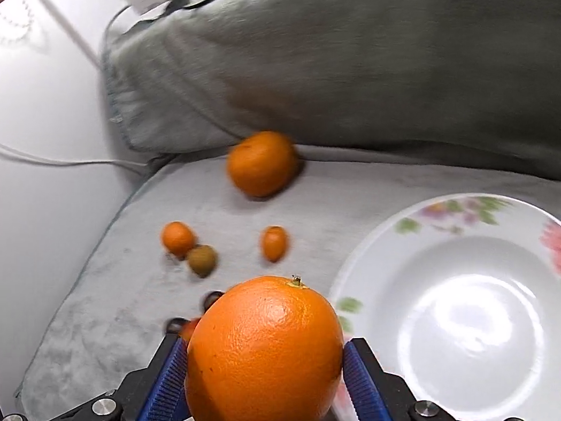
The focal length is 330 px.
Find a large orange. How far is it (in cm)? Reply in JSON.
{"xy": [263, 163], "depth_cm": 29.8}
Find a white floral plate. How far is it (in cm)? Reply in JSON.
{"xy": [474, 296], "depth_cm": 17.7}
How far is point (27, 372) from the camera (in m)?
0.377
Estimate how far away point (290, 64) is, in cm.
24.3
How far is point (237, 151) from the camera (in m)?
0.314
